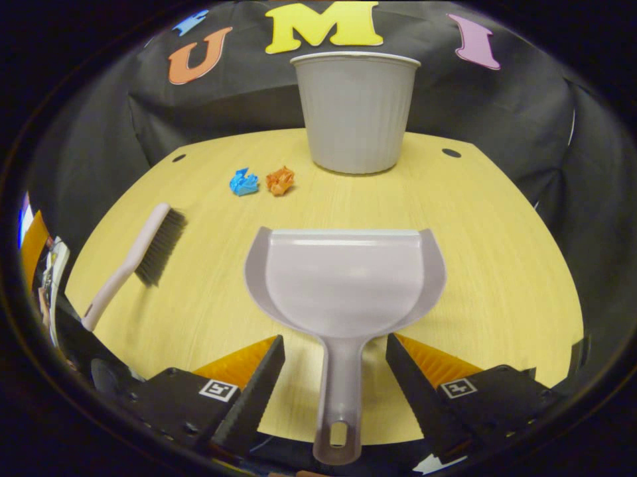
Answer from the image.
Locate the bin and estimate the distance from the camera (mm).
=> (353, 112), 286 millimetres
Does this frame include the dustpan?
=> Yes.
